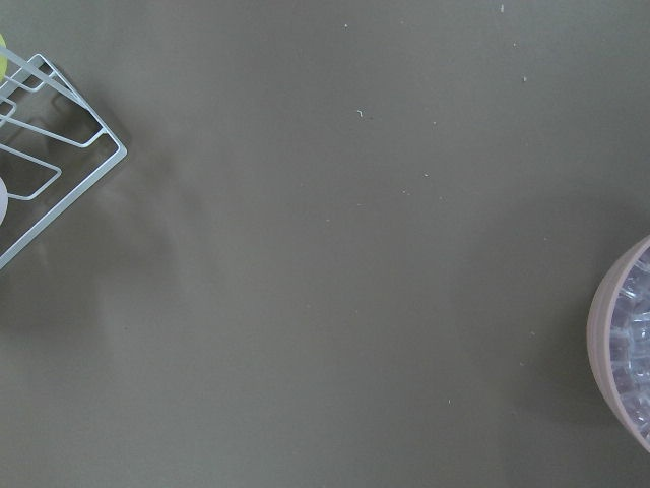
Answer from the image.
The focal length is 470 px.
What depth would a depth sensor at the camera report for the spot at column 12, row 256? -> 44.8 cm.
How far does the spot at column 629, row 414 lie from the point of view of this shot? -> 34.1 cm.
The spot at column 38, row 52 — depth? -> 46.4 cm.
